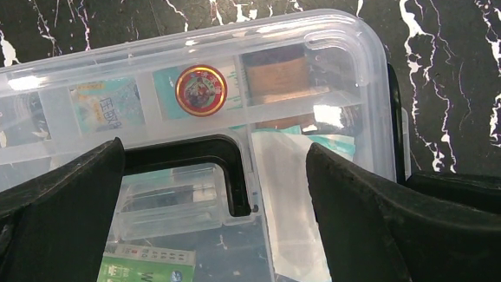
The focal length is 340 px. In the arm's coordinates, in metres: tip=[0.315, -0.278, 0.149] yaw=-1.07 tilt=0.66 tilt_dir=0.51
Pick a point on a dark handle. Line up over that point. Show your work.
Dark handle: pixel (218, 150)
Spot straight below the gripper: (213, 149)
Offset right in the picture ≈ 0.002 m
Offset up in the picture ≈ -0.001 m
Picture right, in the arm's axes = (cos(yaw), sin(yaw)) = (cos(-1.07), sin(-1.07)) = (0.480, -0.877)
Picture up, in the arm's axes = (-sin(yaw), cos(yaw)) = (0.877, 0.480)
Move = offset right × picture right + offset up × picture up = 0.002 × (0.480, -0.877) + (-0.001) × (0.877, 0.480) = (0.000, -0.002) m
Target = tip + move = (0.315, -0.278) + (0.000, -0.002) = (0.315, -0.280) m
Distance to move = √(0.000² + (-0.002)²) = 0.002 m
Lined up before the move (within 0.02 m)? 0.002 < 0.02, so yes
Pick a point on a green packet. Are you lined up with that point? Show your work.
Green packet: pixel (141, 278)
Spot straight below the gripper: (213, 149)
Offset right in the picture ≈ -0.038 m
Offset up in the picture ≈ -0.073 m
Picture right, in the arm's axes = (cos(yaw), sin(yaw)) = (cos(-1.07), sin(-1.07)) = (0.480, -0.877)
Picture up, in the arm's axes = (-sin(yaw), cos(yaw)) = (0.877, 0.480)
Move = offset right × picture right + offset up × picture up = -0.038 × (0.480, -0.877) + (-0.073) × (0.877, 0.480) = (-0.082, -0.002) m
Target = tip + move = (0.315, -0.278) + (-0.082, -0.002) = (0.233, -0.280) m
Distance to move = √((-0.082)² + (-0.002)²) = 0.082 m
Lined up (within 0.02 m)? 0.082 ≥ 0.02, so no
